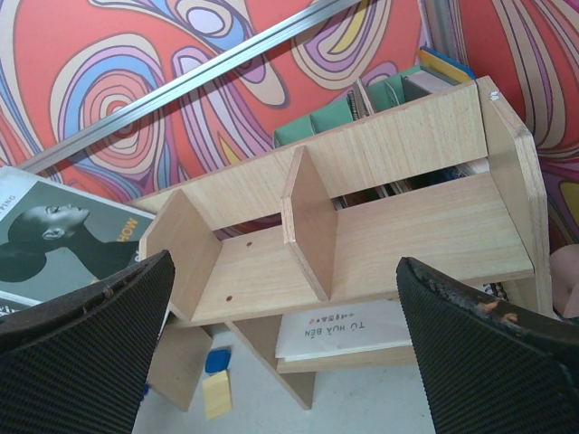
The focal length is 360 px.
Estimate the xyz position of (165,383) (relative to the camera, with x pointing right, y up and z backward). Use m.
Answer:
(-0.216, -0.286, -0.624)

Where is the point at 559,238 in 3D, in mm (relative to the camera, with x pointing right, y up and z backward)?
(420, -27, -549)

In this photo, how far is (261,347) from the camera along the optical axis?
46.9 centimetres

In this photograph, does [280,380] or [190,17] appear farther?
[190,17]

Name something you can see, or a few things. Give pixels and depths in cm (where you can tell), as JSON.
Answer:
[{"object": "green organizer", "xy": [326, 122]}, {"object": "paper booklet", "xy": [344, 330], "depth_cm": 46.4}]

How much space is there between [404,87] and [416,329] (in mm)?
626

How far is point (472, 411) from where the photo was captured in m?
0.09

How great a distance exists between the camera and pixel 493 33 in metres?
0.49

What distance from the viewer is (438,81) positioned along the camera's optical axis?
572mm

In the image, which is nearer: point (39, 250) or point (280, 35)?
point (39, 250)

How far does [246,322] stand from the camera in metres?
0.45

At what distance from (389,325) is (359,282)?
114 millimetres

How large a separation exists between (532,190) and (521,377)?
22.6cm

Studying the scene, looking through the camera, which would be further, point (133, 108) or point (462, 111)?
point (133, 108)

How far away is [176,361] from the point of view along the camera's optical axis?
0.66 m

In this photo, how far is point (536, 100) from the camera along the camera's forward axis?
1.487 ft

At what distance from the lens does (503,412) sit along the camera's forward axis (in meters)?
0.08

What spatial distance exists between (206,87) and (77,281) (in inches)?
17.79
